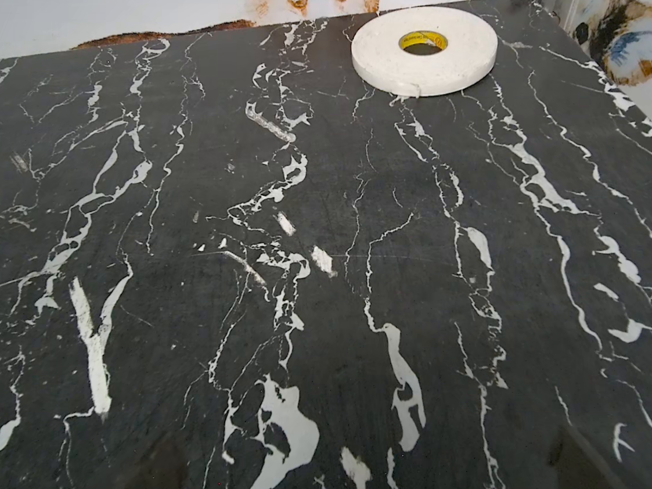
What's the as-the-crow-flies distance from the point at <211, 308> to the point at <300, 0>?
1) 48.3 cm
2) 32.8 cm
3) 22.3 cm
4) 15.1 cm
2
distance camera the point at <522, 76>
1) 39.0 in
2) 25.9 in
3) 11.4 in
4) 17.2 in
3
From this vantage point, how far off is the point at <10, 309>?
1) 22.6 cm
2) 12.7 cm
1
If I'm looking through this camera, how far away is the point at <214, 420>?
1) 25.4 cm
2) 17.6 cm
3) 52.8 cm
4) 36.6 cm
2
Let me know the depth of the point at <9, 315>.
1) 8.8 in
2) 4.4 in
1
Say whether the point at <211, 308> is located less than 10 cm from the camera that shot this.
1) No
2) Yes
1
